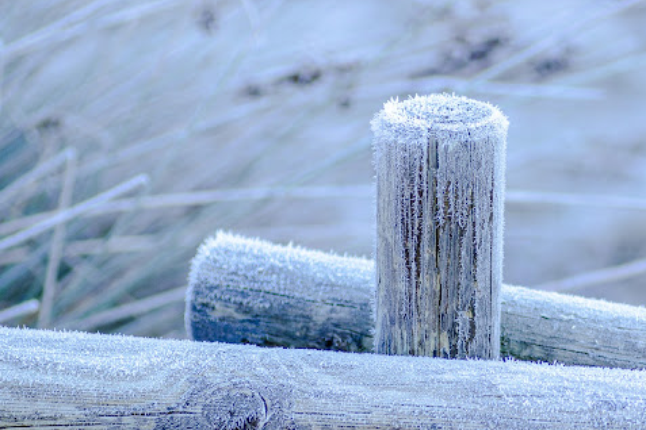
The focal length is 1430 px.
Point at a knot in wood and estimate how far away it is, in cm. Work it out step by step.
Location: (236, 413)
Opposite edges: (203, 415), (267, 410)
Span in the image = sqrt((267 - 203)**2 + (415 - 410)**2) = 64 px
Physical span ~ 4.1 cm
Distance = focal length * physical span / span in the image = 1430 * 4.1 / 64 = 91.6 cm
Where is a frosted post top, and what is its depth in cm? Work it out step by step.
Location: (440, 116)
Opposite edges: (375, 116), (505, 118)
Span in the image = sqrt((505 - 375)**2 + (118 - 116)**2) = 130 px
Physical span ~ 8.8 cm
Distance = focal length * physical span / span in the image = 1430 * 8.8 / 130 = 96.8 cm
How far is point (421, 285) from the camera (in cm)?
96.6
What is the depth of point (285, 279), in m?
1.087
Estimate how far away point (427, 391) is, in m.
0.915
